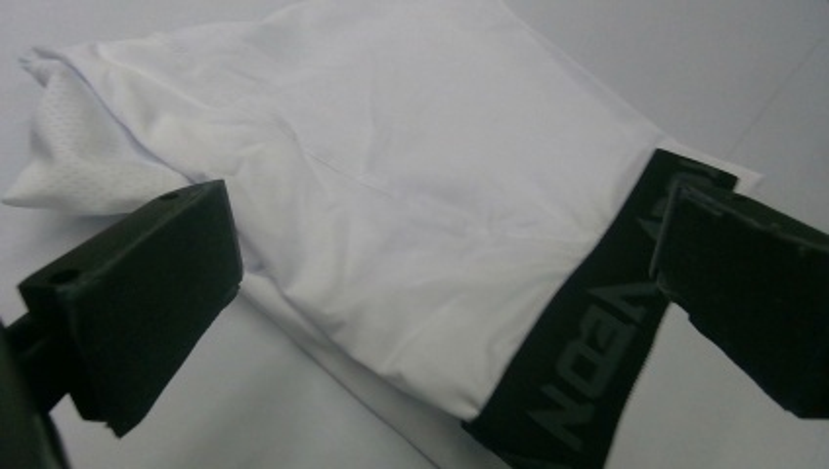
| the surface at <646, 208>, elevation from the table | 0.021m |
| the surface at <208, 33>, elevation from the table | 0.019m |
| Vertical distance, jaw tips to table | 0.062m |
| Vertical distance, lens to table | 0.154m |
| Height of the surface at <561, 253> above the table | 0.000m |
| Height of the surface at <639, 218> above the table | 0.020m |
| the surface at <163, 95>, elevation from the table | 0.020m |
